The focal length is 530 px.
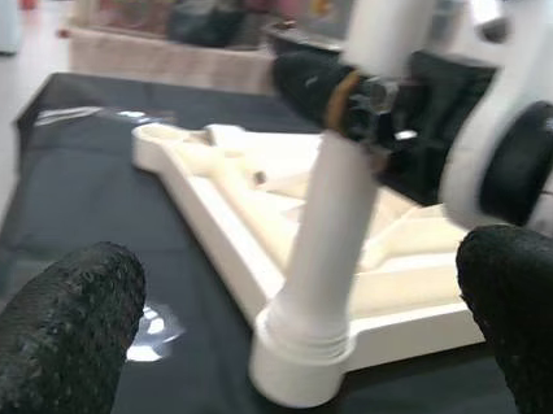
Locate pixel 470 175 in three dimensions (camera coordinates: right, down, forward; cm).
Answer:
(6.8, -1.1, 18.5)

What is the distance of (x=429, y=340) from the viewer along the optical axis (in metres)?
0.35

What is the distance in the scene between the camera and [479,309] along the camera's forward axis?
0.309 feet

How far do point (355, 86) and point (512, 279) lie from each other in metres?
0.14

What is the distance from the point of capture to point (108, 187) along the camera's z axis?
50.0 cm

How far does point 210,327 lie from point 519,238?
0.925ft

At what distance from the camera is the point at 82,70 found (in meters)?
1.06

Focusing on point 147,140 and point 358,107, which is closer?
point 358,107

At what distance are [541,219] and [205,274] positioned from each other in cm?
27.5

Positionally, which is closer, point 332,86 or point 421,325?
point 332,86

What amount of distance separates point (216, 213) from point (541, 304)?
0.36m

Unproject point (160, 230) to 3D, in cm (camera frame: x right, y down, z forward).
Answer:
(-9.9, 2.0, 44.9)

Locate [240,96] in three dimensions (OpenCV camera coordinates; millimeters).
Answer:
(-58, -180, 857)

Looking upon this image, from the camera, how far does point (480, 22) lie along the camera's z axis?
192mm

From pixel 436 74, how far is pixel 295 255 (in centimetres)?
12.1

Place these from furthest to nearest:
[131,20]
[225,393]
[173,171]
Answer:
[131,20] > [173,171] > [225,393]

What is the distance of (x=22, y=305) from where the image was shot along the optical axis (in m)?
0.07

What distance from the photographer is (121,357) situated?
89 millimetres

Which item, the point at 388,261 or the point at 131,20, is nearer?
the point at 388,261

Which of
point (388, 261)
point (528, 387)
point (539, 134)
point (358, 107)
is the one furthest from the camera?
point (388, 261)

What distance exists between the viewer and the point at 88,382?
2.90 inches

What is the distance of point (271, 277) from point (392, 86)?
0.629ft

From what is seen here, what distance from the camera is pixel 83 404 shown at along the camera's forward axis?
0.07 metres
